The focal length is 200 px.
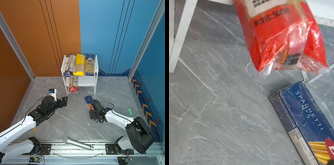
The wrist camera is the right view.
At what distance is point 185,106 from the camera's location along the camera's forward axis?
0.301 m

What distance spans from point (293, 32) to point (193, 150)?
0.676 ft

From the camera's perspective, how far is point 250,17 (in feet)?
0.576

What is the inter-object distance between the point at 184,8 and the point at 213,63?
0.530ft

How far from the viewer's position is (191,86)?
32.0cm

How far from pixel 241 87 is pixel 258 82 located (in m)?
0.041

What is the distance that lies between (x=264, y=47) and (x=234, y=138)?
18.9 centimetres

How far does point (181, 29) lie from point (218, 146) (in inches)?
6.52

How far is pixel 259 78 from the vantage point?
1.292 ft

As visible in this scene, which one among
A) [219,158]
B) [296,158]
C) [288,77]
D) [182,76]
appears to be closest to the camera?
[219,158]

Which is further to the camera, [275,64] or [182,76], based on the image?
[182,76]

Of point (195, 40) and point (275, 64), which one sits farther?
point (195, 40)

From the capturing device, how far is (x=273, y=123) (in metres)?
0.364

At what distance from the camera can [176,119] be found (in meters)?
0.287

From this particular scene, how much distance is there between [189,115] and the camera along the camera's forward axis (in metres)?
0.299

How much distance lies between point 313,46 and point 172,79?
0.222 m

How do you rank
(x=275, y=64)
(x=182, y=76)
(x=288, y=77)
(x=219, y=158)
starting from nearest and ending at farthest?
1. (x=275, y=64)
2. (x=219, y=158)
3. (x=182, y=76)
4. (x=288, y=77)

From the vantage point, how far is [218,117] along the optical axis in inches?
12.59

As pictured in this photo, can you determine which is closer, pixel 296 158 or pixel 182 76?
pixel 182 76

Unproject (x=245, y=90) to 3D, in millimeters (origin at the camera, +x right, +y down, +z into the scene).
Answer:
(-13, 12, 366)

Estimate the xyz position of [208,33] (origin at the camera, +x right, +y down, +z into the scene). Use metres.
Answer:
(-0.086, -0.091, 0.382)

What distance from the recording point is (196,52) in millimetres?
351

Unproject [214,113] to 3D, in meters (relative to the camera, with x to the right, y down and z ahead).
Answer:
(-0.060, 0.044, 0.319)
